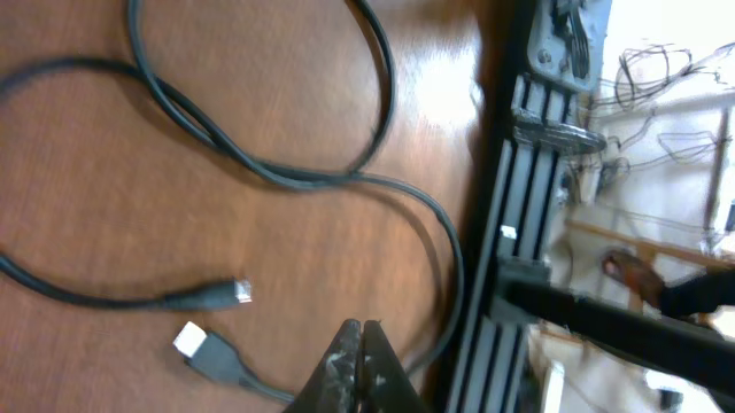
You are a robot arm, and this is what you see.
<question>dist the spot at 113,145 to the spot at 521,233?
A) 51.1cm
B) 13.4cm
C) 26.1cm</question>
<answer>C</answer>
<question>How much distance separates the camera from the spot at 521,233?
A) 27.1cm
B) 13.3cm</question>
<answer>A</answer>
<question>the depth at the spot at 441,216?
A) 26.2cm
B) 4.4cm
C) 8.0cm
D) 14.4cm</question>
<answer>A</answer>
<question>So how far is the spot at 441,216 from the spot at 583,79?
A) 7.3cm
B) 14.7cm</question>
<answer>B</answer>
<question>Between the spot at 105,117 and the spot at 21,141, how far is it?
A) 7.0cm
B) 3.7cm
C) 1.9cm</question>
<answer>B</answer>
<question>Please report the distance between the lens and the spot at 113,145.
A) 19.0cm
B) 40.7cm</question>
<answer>A</answer>
